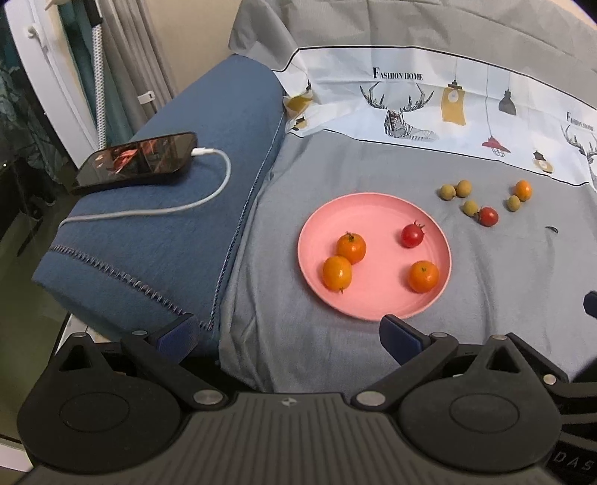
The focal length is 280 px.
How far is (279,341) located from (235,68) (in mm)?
524

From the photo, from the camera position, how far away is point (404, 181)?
443 millimetres

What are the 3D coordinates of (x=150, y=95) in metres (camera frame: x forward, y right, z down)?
(0.615, -0.395, -0.430)

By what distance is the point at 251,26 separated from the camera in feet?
1.644

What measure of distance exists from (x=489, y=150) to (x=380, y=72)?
12.30 inches

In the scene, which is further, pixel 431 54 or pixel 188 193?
pixel 431 54

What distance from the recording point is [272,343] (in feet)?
0.944

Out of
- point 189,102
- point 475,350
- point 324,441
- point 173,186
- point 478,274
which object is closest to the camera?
point 324,441

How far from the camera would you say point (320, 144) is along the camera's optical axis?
507 millimetres

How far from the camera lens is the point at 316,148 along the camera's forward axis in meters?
0.499

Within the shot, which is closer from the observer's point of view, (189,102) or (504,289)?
(504,289)

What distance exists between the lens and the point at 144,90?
0.621 metres

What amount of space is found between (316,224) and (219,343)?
20.0cm

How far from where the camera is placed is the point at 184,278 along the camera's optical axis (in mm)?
246

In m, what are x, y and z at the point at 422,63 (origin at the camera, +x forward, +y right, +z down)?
(0.482, 0.304, -0.431)

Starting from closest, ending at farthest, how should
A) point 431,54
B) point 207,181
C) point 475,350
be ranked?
point 475,350
point 207,181
point 431,54

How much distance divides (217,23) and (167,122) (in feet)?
2.055

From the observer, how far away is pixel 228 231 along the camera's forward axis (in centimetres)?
34.0

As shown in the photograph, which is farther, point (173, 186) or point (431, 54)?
point (431, 54)

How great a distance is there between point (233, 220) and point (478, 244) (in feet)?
1.156

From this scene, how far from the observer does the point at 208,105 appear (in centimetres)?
37.2

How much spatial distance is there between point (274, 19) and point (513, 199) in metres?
0.615

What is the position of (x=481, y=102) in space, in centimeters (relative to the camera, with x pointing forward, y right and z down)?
(50.3, 47.7, -36.8)
